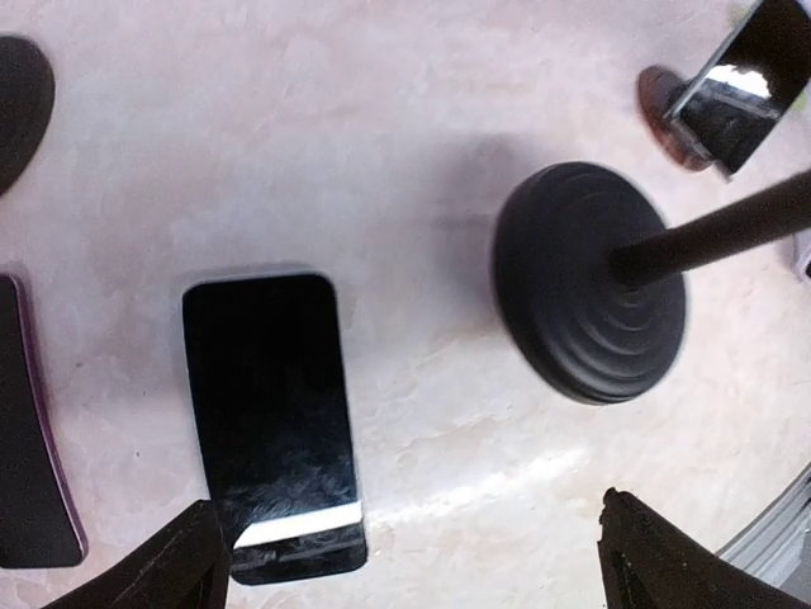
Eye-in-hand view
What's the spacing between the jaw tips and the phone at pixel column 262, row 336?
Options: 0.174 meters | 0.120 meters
0.120 meters

